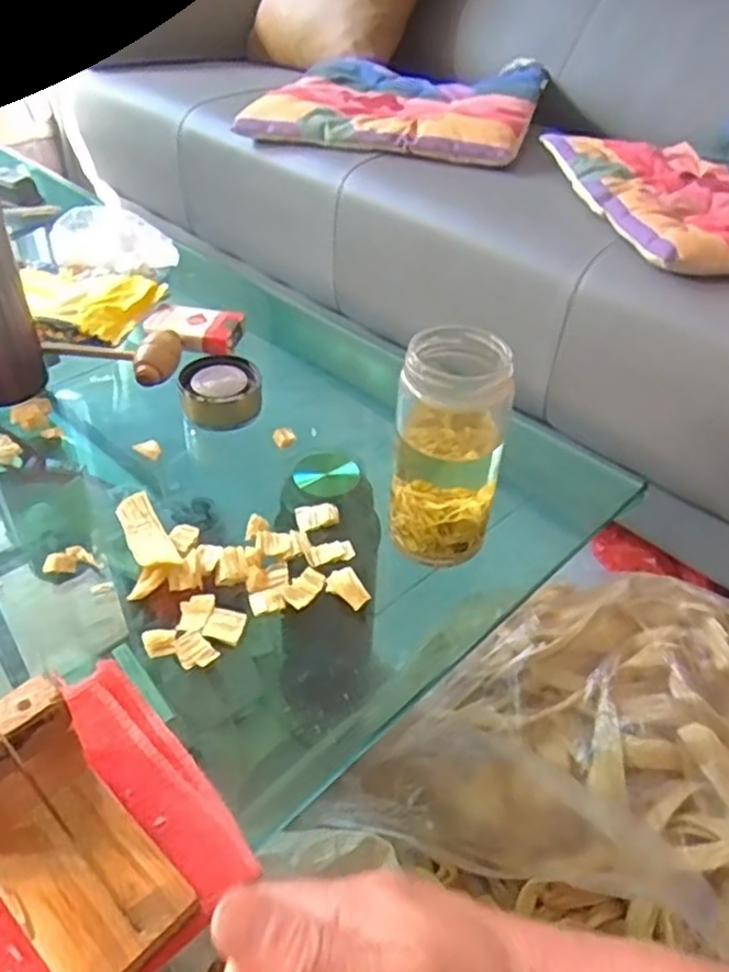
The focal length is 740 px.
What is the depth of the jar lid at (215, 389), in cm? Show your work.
Edges: (180, 393), (262, 393)
True size: about 7.0 cm
Size in pixels = 262 - 180 = 82 px
Depth = focal length * true size / size in pixels = 740 * 7.0 / 82 = 63.2 cm
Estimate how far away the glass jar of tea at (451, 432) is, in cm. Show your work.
Edges: (462, 326), (440, 566)
True size: about 15.6 cm
Size in pixels = sqrt((462 - 440)^2 + (566 - 326)^2) = 241 px
Depth = focal length * true size / size in pixels = 740 * 15.6 / 241 = 47.9 cm
